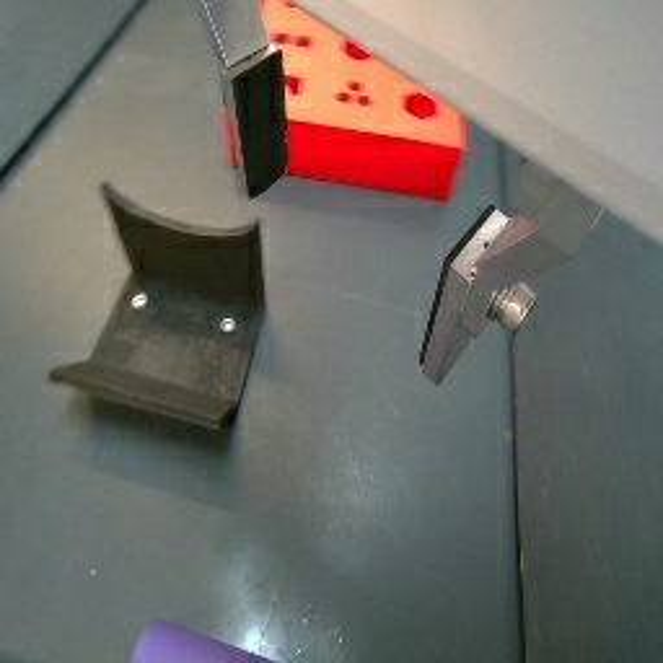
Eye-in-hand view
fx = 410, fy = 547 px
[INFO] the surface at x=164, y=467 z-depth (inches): 11.1
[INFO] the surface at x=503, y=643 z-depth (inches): 9.6
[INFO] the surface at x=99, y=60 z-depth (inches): 19.4
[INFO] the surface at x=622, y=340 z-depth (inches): 10.6
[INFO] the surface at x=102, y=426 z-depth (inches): 11.5
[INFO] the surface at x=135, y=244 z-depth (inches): 12.7
